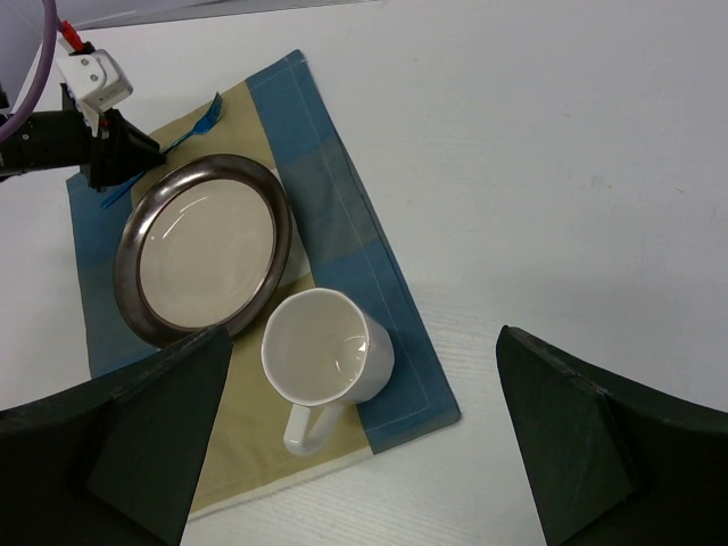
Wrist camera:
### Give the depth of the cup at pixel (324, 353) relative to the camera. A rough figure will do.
About 39 cm.

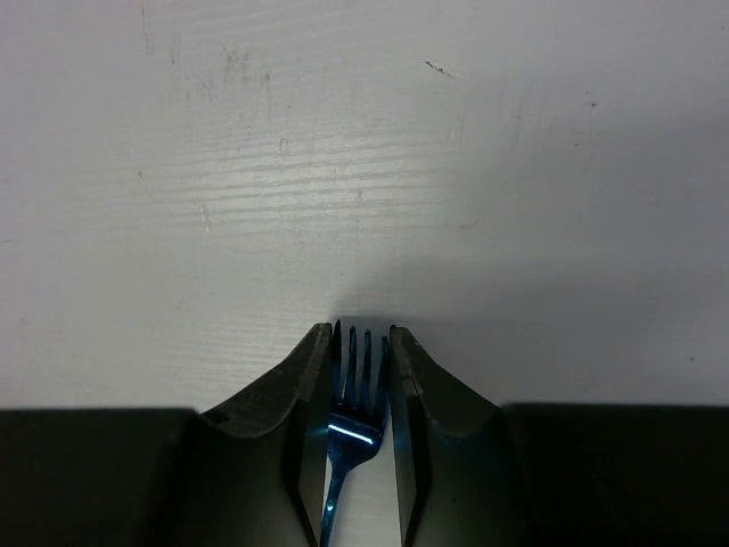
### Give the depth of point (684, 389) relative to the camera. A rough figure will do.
About 14 cm.

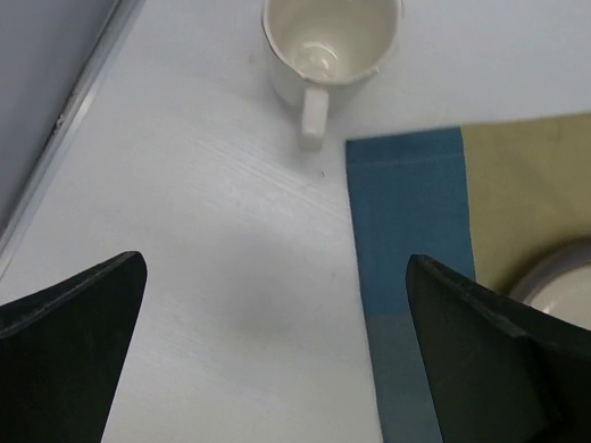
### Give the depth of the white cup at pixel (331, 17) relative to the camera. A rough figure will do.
About 31 cm.

